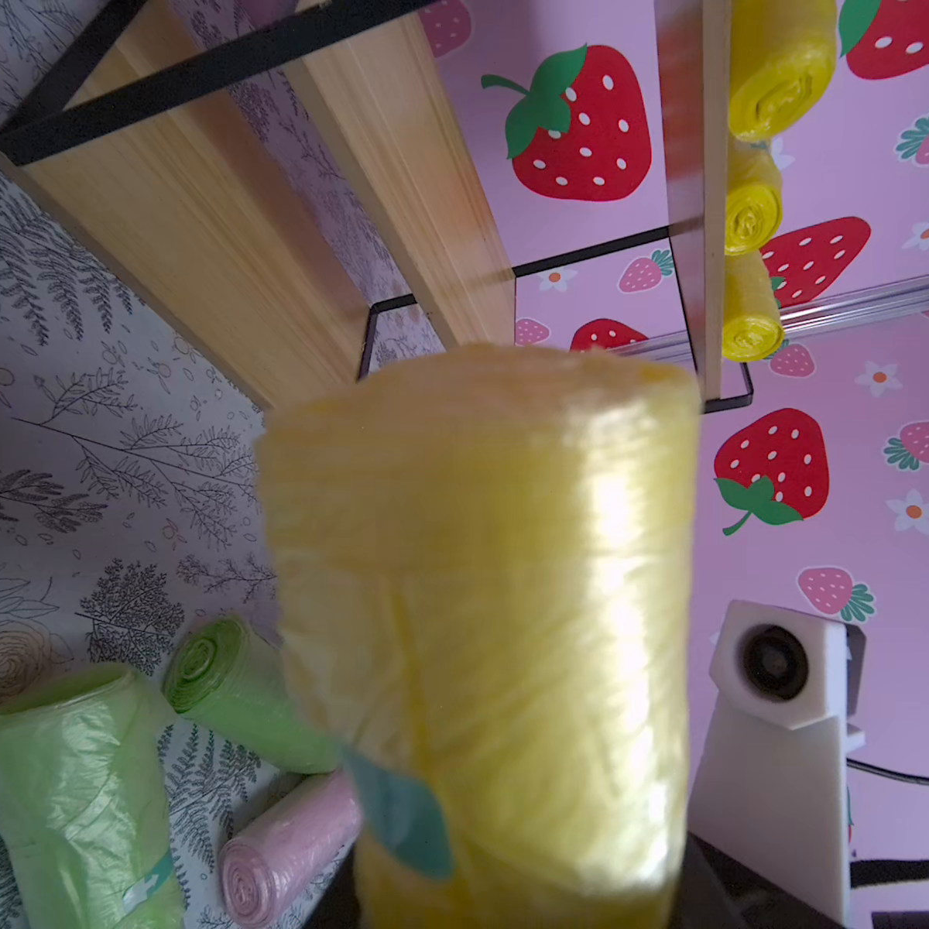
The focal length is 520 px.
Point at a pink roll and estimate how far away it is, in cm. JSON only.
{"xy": [282, 849], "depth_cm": 31.3}
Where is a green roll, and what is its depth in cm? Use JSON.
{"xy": [66, 743], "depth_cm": 21.2}
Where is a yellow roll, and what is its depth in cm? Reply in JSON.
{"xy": [783, 40], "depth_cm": 21.7}
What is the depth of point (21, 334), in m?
0.253
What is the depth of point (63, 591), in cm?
25.4
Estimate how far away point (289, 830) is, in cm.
32.3
